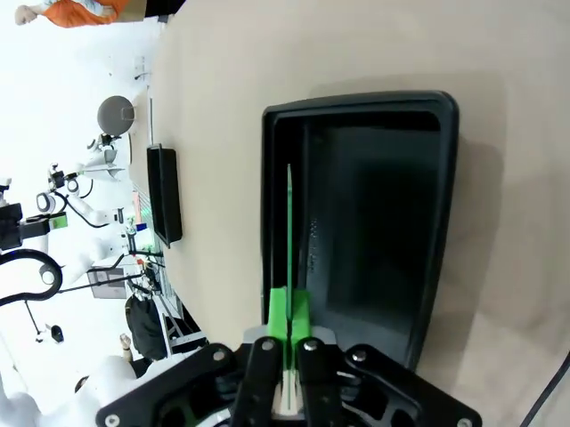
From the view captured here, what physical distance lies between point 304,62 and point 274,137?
0.204 feet

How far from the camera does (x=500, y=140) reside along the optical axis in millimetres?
111

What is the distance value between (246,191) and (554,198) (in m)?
0.27

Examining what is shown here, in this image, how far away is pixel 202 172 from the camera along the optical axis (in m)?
0.42

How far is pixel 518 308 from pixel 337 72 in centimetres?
16.8

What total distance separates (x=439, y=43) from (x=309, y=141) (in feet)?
0.38

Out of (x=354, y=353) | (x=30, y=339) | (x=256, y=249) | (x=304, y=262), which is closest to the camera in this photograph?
(x=354, y=353)

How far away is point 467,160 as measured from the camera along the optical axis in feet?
0.41

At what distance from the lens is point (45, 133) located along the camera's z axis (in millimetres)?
2393

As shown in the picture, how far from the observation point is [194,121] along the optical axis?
1.396ft

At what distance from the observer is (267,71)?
0.25 m

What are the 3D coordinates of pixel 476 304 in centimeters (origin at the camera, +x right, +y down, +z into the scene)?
(9.2, 4.0, 13.0)

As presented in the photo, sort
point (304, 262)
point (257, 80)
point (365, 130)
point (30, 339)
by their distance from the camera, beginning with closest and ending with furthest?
point (365, 130), point (304, 262), point (257, 80), point (30, 339)

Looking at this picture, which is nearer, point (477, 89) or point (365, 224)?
point (477, 89)

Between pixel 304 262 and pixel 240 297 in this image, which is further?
pixel 240 297

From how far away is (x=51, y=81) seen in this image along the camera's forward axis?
2298 millimetres

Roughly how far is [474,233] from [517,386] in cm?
8.1

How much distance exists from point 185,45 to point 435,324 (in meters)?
0.49

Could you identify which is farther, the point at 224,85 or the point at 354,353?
the point at 224,85

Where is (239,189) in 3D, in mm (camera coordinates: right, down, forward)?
(-47, -35, 330)

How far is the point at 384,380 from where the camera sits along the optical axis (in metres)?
0.09

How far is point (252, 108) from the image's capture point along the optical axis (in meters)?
0.28

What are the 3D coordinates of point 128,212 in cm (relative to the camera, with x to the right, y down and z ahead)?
(-124.2, -8.2, 233.4)
